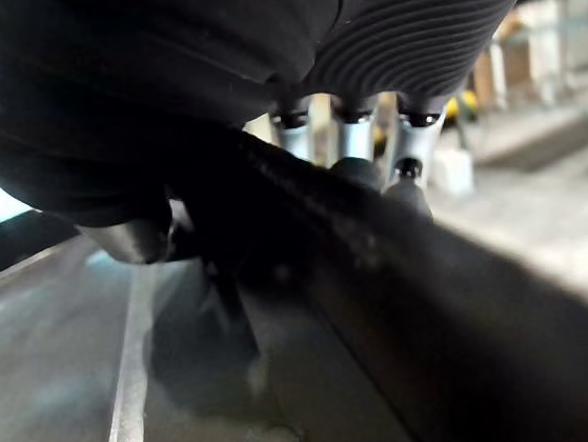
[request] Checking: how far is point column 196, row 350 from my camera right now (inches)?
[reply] 3.0
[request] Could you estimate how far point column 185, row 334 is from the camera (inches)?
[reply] 3.2
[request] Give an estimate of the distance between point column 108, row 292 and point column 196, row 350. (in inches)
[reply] 2.4
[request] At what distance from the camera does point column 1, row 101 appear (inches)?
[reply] 1.6
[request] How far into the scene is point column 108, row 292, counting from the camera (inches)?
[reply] 4.6
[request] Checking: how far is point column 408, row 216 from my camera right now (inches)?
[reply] 2.0
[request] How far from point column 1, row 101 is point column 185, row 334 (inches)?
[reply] 2.3
